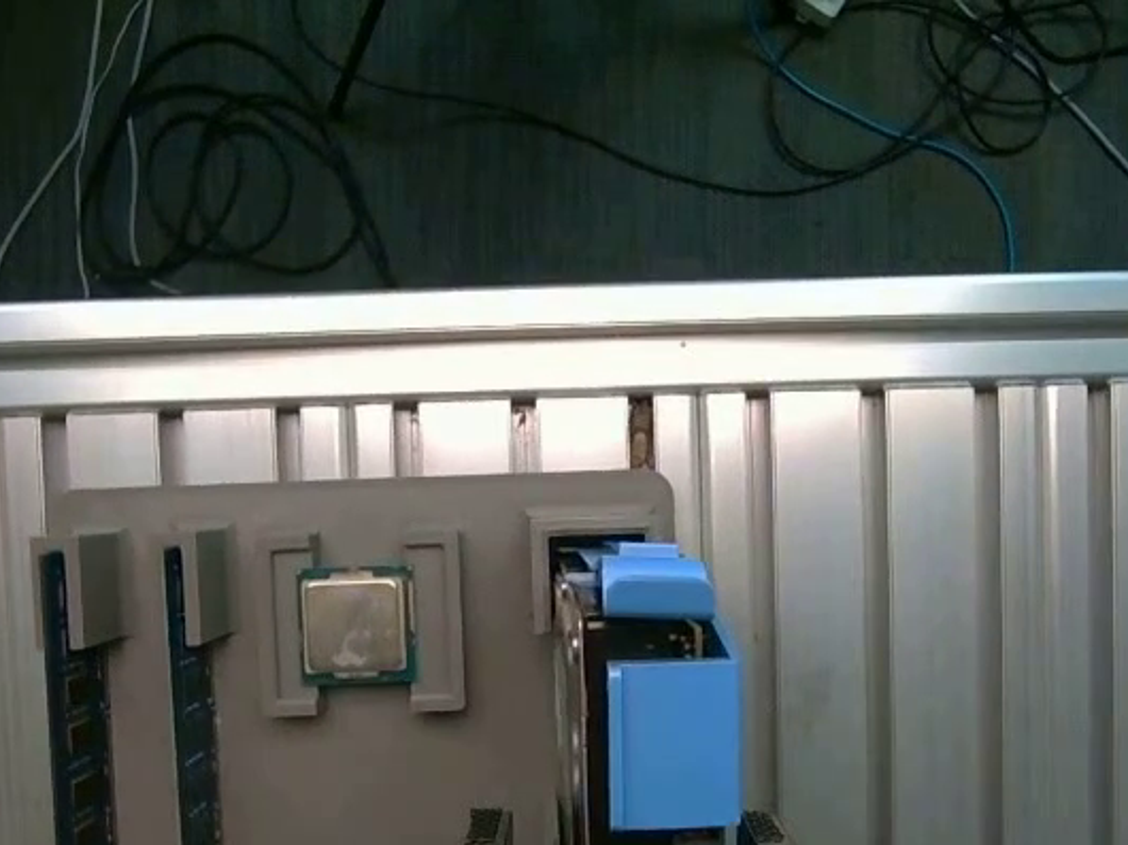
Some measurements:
Question: If the image is turned a quarter turn counterclockwise, does the disk end up higher or lower than the processor chip located at x=356, y=626?
Answer: Higher

Question: If they were matching objects, which would take up more pixels in this wrist-camera shot, the processor chip located at x=356, y=626 or the disk?
Answer: The disk

Question: Putting the disk and the processor chip located at x=356, y=626 in a lunchbox without changing their sideways order in the image, on which side does the disk end up: left or right?
Answer: Right

Question: With view-space z negative in front of the camera, would the disk or the processor chip located at x=356, y=626 have a z of greater magnitude? Answer the disk or the processor chip located at x=356, y=626.
Answer: The processor chip

